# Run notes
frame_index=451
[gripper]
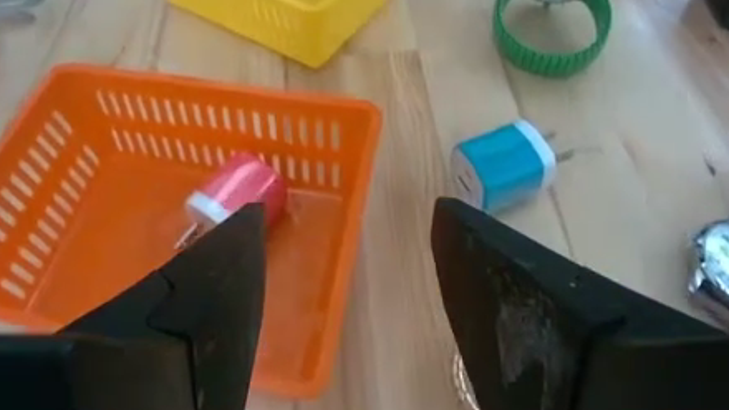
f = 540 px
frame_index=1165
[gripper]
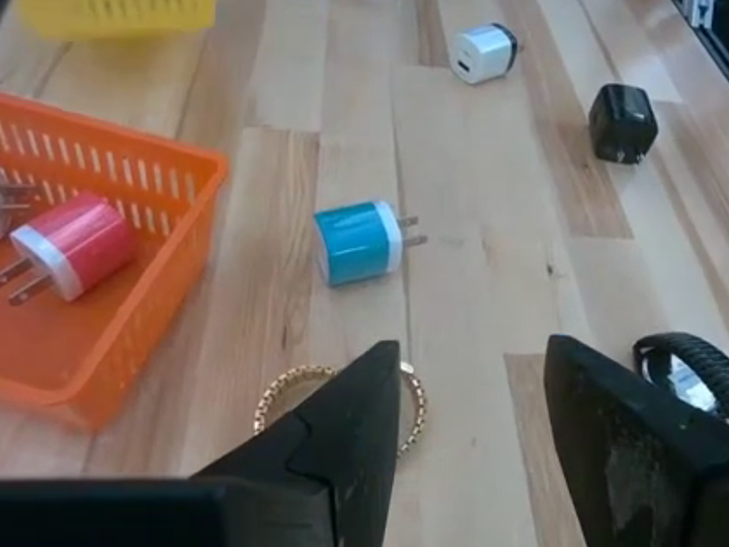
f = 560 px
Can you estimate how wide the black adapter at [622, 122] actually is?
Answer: 4.2 centimeters
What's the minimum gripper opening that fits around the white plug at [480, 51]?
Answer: 4.7 centimeters
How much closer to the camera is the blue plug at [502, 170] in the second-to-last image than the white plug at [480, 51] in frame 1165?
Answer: 13.9 centimeters
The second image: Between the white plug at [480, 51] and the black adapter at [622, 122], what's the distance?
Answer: 10.3 centimeters
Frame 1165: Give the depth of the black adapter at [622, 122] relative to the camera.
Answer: 33.6 centimeters
